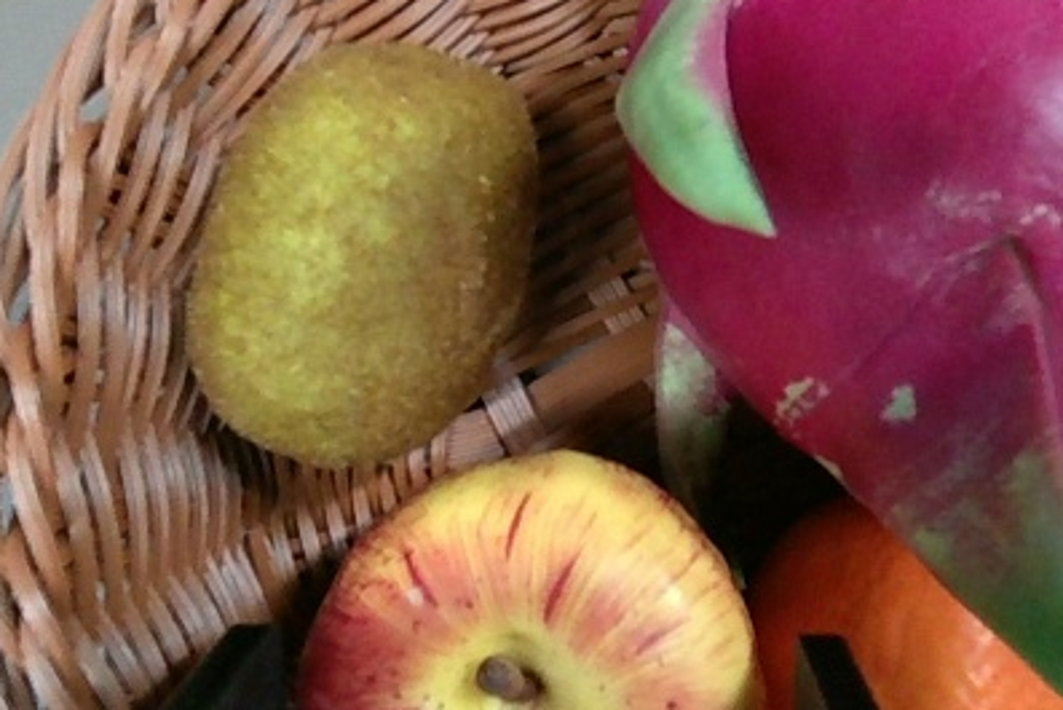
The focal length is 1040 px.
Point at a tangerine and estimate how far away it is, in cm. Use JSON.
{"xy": [943, 665], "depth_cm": 15.4}
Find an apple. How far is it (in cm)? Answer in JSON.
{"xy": [531, 695], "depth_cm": 15.0}
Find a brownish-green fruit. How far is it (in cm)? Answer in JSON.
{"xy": [362, 253], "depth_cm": 14.7}
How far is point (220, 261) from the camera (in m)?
0.150
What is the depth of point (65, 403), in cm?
14.5
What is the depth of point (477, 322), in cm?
16.2
